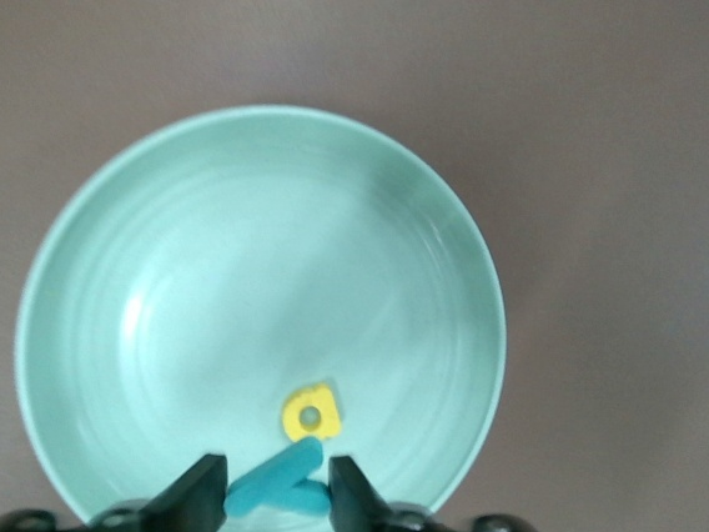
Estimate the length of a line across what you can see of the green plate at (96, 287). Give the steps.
Actual span ≈ 19.4 cm
Edges: (17, 317), (500, 303)
Span in the image = √((500 − 17)² + (317 − 303)²) = 483 px
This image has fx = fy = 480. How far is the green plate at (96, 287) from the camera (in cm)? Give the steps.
Depth = focal length × actual span / span in the image = 480 × 19.4 / 483 = 19.3 cm
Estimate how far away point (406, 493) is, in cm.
22.5
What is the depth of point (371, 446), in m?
0.228
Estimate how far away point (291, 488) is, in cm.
14.8
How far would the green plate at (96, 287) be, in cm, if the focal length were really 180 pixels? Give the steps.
Depth = focal length × actual span / span in the image = 180 × 19.4 / 483 = 7.2 cm
